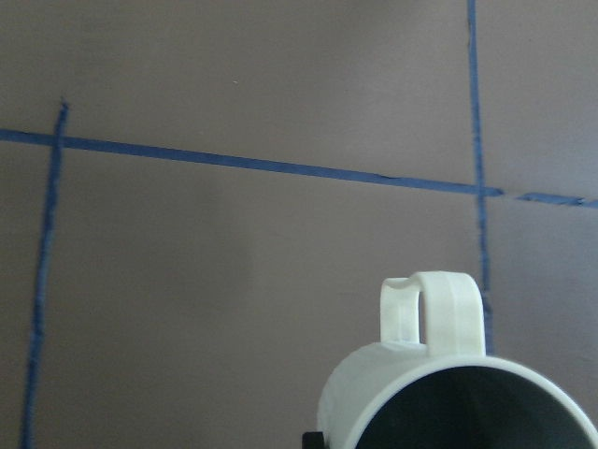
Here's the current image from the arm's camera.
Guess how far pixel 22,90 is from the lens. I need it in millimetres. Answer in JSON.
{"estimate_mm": 373}
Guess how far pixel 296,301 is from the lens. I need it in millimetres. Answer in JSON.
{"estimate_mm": 391}
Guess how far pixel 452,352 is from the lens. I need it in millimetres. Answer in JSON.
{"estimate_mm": 177}
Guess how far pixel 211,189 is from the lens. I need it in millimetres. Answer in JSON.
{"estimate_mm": 393}
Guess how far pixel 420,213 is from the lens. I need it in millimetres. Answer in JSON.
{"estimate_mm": 428}
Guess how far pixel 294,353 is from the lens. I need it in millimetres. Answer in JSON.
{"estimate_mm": 383}
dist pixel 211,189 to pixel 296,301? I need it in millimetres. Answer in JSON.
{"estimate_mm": 127}
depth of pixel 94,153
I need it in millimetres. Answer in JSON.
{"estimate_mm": 377}
